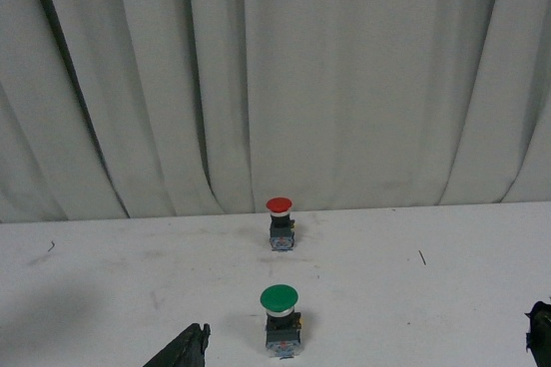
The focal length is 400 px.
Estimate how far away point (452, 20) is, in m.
0.539
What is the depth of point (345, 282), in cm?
53.7
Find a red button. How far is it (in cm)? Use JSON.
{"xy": [277, 205], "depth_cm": 57.7}
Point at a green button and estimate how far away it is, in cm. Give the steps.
Position in the image: (277, 298)
Edges: (261, 298), (297, 298)
Size in pixels = 297 - 261 = 36 px
True size ≈ 3.7 cm
Depth = focal length · true size / size in pixels = 400 · 3.7 / 36 = 41.1 cm
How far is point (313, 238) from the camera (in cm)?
63.3
